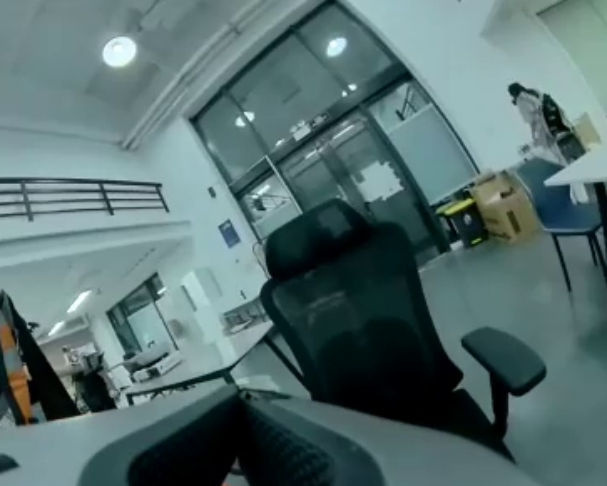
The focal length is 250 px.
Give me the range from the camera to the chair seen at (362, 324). about 0.8 m
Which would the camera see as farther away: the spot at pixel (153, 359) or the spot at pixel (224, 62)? the spot at pixel (224, 62)
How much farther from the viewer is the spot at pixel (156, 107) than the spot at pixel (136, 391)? about 2.6 m
